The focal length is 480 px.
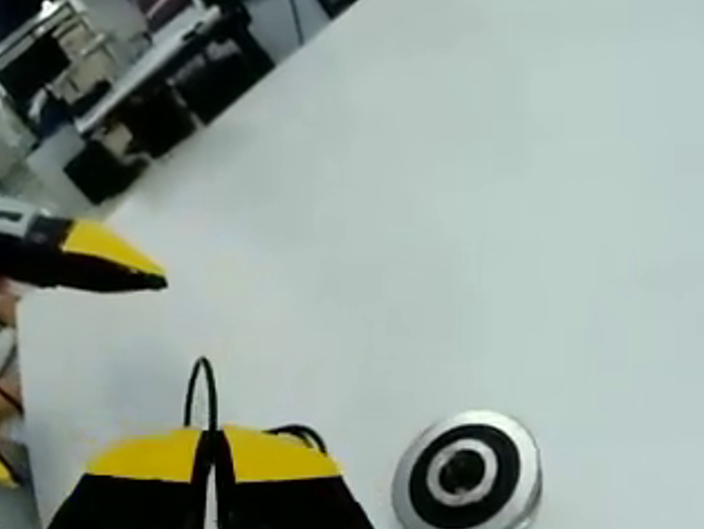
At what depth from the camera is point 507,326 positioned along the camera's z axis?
6.71 inches

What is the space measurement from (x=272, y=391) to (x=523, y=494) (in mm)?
122

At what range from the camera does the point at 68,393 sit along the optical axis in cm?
26.9

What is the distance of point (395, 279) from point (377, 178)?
3.57 inches

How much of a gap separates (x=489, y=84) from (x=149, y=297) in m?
0.280

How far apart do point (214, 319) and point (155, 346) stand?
44 mm

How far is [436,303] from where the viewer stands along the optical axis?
7.69 inches

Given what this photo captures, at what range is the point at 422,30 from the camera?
438 millimetres

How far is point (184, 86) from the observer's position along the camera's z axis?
2.393 meters

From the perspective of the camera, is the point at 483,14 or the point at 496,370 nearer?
the point at 496,370

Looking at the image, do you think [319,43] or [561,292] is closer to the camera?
[561,292]

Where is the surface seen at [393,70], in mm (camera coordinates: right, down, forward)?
(44, -169, 399)

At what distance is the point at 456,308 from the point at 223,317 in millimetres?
134

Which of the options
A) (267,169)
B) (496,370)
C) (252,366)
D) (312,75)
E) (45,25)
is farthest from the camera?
(45,25)

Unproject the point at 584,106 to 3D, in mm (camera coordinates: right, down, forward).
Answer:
(134, -78, 231)

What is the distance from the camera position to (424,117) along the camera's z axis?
1.020 feet

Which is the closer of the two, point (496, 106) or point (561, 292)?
point (561, 292)

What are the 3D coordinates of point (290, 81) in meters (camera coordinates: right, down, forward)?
(-0.068, -0.219, 0.538)

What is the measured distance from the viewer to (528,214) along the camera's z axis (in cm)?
20.4

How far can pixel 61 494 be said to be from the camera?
19.7 cm

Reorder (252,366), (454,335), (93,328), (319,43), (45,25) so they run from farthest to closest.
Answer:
(45,25) > (319,43) > (93,328) > (252,366) > (454,335)

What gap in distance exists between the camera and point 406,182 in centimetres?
26.8

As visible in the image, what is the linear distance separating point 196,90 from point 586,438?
2566mm
